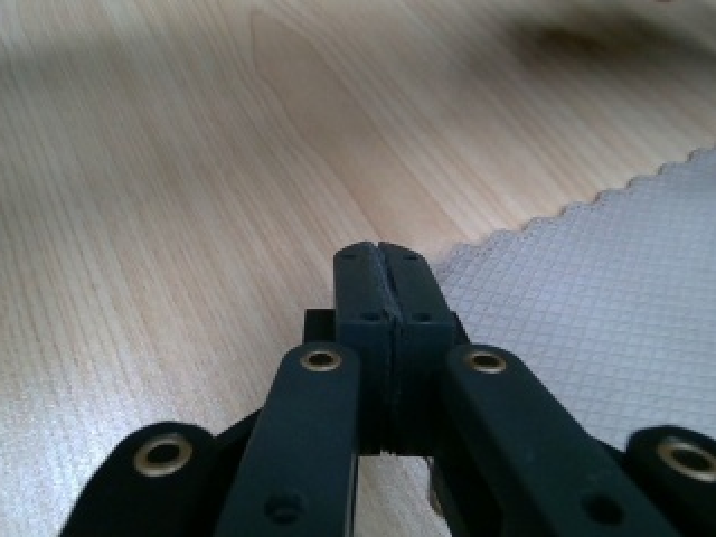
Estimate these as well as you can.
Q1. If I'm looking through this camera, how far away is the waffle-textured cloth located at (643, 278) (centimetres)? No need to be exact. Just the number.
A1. 13

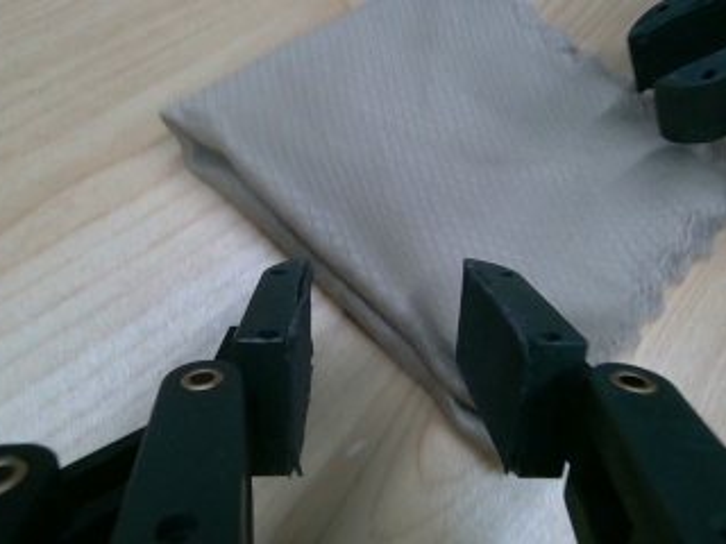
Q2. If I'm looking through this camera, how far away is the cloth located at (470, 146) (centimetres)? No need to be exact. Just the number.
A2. 15

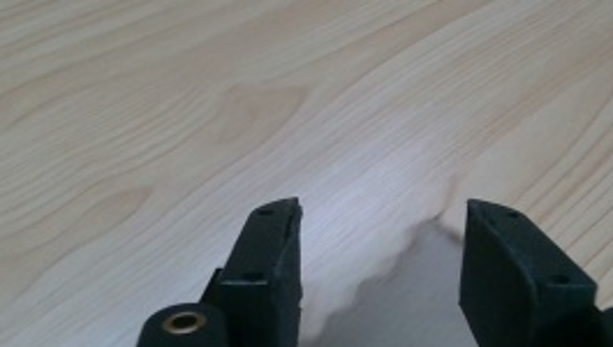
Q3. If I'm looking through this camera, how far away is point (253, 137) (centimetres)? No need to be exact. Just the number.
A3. 18

